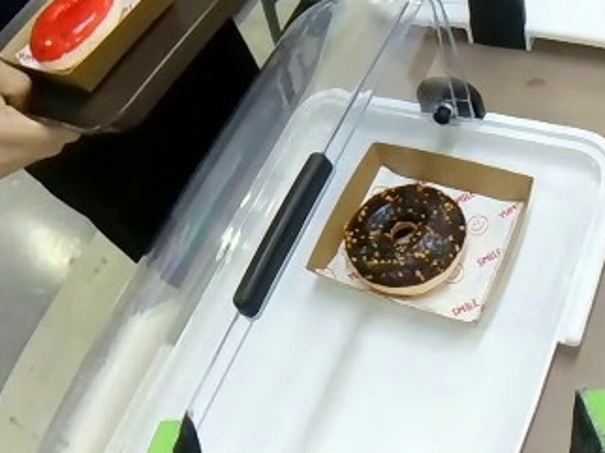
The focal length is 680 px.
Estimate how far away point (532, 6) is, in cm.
64.9
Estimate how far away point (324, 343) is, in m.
0.509
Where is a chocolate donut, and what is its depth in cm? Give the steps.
Position in the image: (404, 239)
Opposite edges: (344, 239), (465, 239)
Size in pixels = 465 - 344 = 121 px
Actual size ~ 9.2 cm
Depth = focal length * actual size / size in pixels = 680 * 9.2 / 121 = 51.7 cm
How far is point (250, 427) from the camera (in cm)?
48.6
